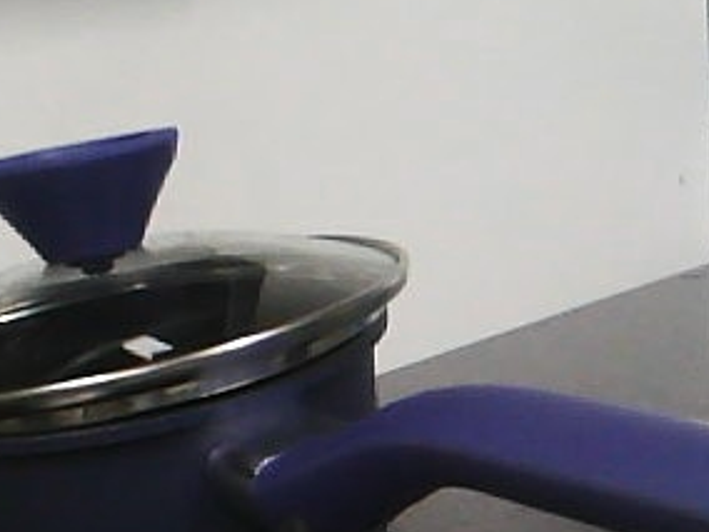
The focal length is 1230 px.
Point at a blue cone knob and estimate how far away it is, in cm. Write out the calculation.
Pixel: (78, 191)
Endpoints: (69, 146), (91, 266)
Apparent span = sqrt((91 - 69)^2 + (266 - 146)^2) = 122 px
True span: about 3.3 cm
Distance from the camera = focal length * true span / apparent span = 1230 * 3.3 / 122 = 33.3 cm
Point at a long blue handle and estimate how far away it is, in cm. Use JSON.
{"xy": [640, 485], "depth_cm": 20.7}
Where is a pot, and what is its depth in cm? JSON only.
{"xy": [43, 518], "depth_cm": 27.1}
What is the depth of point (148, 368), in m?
0.272
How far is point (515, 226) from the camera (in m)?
0.791
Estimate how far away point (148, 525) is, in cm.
27.4
